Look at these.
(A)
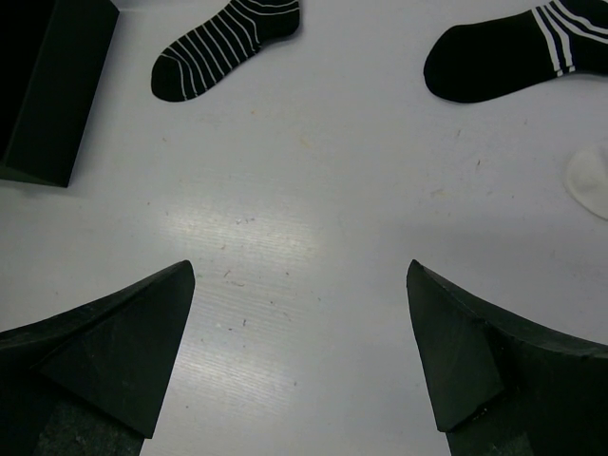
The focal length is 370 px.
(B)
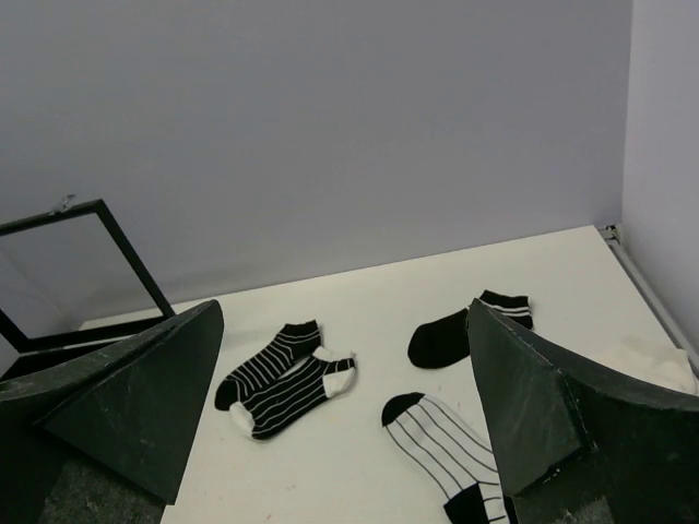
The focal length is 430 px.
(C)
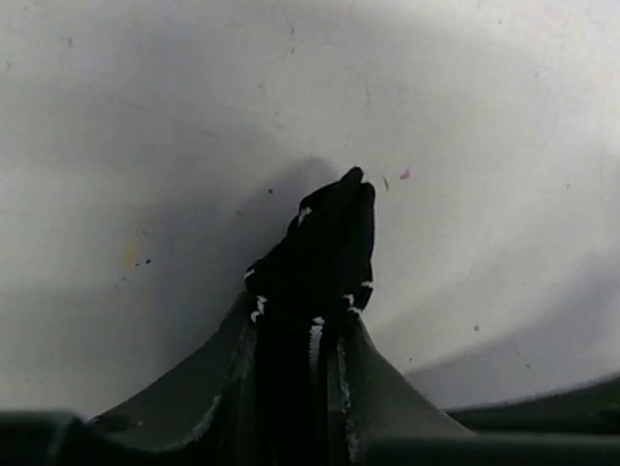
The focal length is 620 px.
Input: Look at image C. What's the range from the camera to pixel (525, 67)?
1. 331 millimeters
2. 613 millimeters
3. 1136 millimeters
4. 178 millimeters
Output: 4
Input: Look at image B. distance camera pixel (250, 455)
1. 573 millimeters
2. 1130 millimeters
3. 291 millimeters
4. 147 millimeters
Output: 1
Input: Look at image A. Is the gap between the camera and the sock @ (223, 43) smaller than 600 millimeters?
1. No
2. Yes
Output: 2
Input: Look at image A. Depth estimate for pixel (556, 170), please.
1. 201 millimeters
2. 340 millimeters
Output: 2
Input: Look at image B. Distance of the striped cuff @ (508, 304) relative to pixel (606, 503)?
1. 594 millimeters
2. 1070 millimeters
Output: 1
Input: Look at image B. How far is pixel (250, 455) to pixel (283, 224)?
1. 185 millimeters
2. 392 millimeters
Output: 2
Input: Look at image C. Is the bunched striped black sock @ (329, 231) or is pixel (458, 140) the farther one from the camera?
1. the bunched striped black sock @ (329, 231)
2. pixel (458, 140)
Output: 2
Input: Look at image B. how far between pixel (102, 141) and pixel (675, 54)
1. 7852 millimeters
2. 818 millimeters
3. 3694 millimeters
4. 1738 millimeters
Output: 2
